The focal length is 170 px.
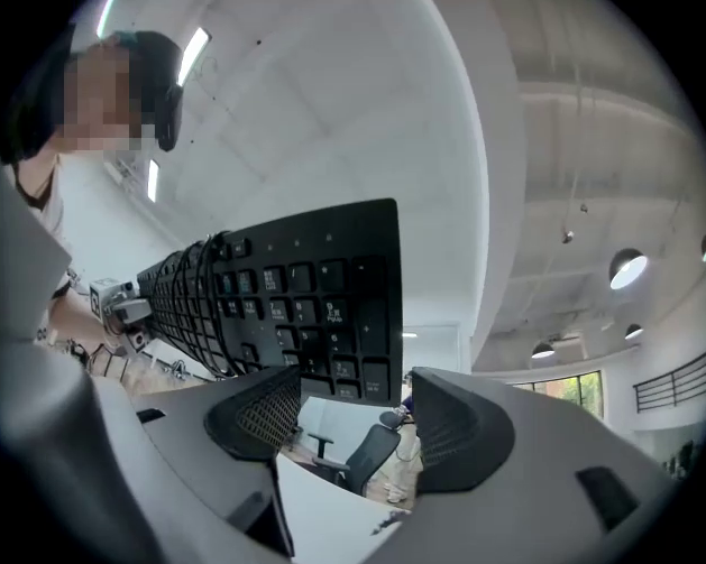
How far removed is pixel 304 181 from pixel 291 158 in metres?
0.42

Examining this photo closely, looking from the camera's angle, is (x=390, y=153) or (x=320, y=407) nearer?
(x=390, y=153)

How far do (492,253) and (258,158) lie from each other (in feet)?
11.18

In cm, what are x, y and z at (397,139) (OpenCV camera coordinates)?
(56.0, -179.5, 174.7)

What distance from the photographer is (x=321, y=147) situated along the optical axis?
205.1cm

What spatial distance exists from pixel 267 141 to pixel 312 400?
174.72 inches

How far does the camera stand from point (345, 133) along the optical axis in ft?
6.04

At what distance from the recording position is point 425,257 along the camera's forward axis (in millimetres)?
3043

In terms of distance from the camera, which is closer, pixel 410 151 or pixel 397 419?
pixel 397 419

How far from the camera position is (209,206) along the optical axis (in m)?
3.21

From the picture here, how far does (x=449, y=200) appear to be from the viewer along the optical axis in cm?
214.5

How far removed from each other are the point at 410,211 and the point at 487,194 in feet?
6.31

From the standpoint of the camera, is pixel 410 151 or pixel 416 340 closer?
pixel 410 151

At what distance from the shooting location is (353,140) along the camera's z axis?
6.253 ft

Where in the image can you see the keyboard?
(296,299)

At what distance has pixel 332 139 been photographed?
1.94m

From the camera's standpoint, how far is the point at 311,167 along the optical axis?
2.33 meters

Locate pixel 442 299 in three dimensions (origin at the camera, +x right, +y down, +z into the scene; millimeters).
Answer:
(1525, 300, 2683)
